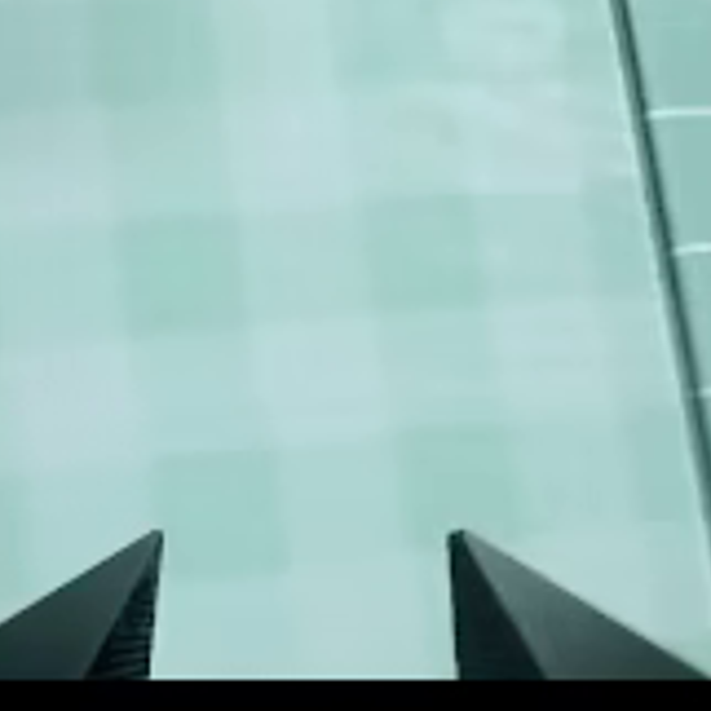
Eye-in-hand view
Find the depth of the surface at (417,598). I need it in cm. Close to 32.9 cm.
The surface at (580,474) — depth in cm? Looks like 34.8 cm.
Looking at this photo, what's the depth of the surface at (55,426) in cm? It's roughly 31.4 cm from the lens.
